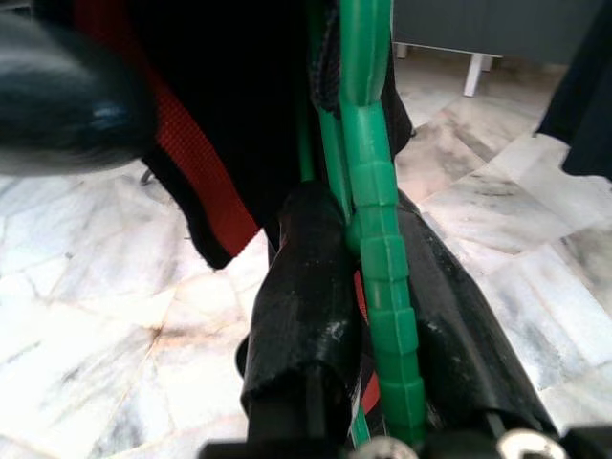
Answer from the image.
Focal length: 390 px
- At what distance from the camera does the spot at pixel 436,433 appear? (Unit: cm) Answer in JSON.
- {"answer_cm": 6.9}
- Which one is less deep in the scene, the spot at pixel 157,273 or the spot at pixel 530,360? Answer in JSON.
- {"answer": "spot at pixel 530,360"}
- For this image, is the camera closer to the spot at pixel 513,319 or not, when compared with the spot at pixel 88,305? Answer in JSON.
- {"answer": true}
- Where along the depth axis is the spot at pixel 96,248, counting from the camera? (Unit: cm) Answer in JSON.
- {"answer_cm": 119.7}
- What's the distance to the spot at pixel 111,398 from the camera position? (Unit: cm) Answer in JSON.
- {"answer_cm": 87.6}
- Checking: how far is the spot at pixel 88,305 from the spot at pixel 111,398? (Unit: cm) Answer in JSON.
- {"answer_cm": 29.2}
